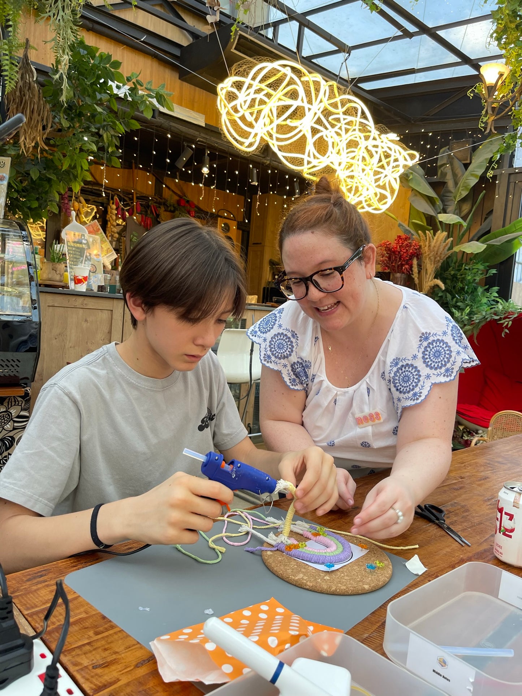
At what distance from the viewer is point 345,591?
0.75 metres

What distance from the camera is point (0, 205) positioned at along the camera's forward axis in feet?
6.93

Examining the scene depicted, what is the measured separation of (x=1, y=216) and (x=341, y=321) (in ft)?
5.23

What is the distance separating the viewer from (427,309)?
134 centimetres

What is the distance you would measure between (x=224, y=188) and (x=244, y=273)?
7594 mm

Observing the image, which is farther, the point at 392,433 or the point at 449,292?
the point at 449,292

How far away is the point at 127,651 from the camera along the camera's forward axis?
57 centimetres

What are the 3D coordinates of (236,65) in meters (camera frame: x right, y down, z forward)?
(-0.19, -2.13, 3.90)

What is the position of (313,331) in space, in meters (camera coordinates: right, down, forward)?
(0.14, -0.05, 1.44)

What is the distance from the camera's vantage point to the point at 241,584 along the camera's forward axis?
0.74m

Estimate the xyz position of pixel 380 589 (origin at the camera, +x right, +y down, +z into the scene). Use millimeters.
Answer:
(179, 362, 774)

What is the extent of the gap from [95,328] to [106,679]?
2.78 metres

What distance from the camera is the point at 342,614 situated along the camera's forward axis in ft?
2.27

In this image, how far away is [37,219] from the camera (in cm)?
257

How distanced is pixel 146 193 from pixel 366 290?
668 cm

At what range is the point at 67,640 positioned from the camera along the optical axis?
580mm

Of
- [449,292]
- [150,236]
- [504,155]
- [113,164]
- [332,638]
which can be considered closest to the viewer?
[332,638]

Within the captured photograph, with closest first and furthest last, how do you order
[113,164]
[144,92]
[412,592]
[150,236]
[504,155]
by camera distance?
[412,592] < [150,236] < [113,164] < [144,92] < [504,155]

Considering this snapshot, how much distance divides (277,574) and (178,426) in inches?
19.3

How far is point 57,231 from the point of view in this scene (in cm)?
649

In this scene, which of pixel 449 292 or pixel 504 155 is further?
pixel 504 155

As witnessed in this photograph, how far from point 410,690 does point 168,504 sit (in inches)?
15.0

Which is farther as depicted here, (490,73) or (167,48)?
(167,48)
